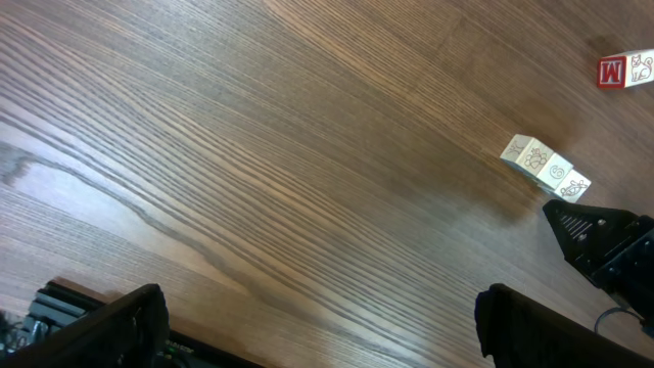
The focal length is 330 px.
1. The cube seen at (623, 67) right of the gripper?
yes
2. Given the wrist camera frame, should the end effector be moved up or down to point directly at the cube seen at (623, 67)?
up
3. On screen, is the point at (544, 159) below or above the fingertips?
above
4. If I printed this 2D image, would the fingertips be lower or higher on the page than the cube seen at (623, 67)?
lower
